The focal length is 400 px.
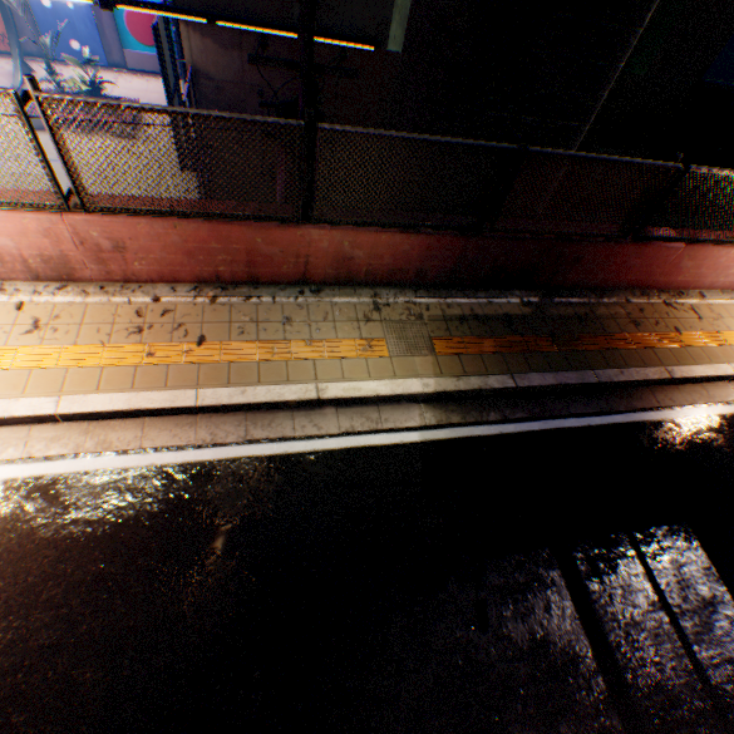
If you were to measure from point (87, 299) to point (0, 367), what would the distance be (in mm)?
1233

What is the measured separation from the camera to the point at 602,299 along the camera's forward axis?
280 inches

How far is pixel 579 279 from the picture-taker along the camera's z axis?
22.7ft

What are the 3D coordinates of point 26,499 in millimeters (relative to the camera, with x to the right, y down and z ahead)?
(-3298, 1293, 3946)

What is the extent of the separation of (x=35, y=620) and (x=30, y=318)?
3.38 metres

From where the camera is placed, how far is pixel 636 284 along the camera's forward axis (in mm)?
7294

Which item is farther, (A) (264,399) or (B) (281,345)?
(B) (281,345)

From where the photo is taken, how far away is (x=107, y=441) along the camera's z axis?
14.4 feet

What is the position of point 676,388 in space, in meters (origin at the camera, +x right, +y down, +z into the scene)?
(4.99, 0.35, 6.34)

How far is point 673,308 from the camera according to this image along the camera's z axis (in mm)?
7330

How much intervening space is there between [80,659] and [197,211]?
14.8ft

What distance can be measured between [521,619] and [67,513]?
4.61 metres

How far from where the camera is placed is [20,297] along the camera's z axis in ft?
16.7

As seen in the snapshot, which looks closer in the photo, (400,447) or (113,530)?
(113,530)

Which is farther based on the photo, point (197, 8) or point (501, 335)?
point (197, 8)

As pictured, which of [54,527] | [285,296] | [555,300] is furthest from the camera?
[555,300]

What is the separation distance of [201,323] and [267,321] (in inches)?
33.2

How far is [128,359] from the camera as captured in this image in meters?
4.82

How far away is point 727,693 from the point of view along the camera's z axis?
3.86m

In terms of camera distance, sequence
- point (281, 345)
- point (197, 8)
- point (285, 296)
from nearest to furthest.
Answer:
point (281, 345)
point (285, 296)
point (197, 8)

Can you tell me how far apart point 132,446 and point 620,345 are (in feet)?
23.2

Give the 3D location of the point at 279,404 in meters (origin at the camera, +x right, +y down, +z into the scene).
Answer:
(-1.06, 0.46, 4.88)

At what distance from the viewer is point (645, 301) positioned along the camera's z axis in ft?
23.9
